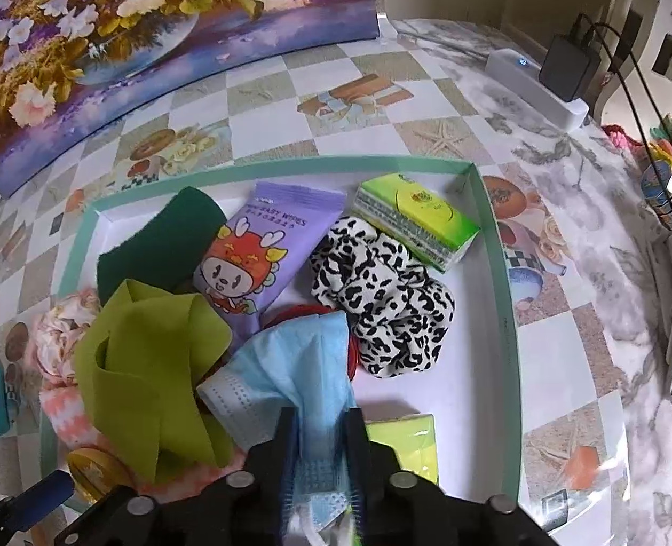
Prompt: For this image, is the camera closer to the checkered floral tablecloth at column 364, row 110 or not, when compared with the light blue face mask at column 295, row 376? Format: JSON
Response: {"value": false}

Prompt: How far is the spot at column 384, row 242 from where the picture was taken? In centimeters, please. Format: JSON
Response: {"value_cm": 16.2}

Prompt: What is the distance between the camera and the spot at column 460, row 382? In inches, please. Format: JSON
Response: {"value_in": 6.4}

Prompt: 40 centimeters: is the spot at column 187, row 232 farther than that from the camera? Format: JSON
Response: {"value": false}

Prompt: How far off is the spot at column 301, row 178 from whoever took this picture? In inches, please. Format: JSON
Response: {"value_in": 8.3}

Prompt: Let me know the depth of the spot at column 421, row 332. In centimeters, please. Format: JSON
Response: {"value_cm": 15.3}

